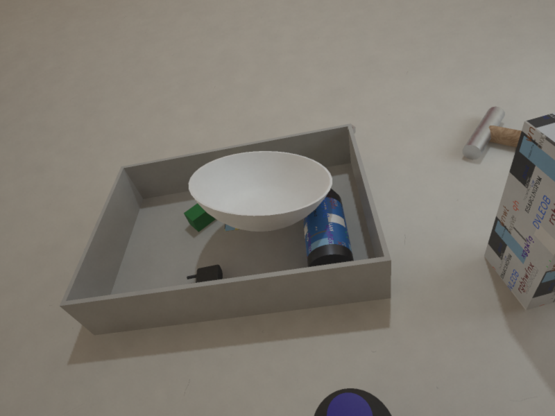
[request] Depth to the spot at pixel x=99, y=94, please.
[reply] 1.047 meters
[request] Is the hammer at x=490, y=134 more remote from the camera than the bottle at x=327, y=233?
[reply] yes
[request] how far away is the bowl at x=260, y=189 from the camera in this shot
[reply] 0.543 meters
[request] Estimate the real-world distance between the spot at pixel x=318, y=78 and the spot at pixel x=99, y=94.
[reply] 0.627 meters
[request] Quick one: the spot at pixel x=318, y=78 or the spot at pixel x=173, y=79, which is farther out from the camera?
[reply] the spot at pixel x=173, y=79
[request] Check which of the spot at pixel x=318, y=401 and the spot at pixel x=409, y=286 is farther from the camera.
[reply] the spot at pixel x=409, y=286
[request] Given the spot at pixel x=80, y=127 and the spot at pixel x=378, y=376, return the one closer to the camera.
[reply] the spot at pixel x=378, y=376
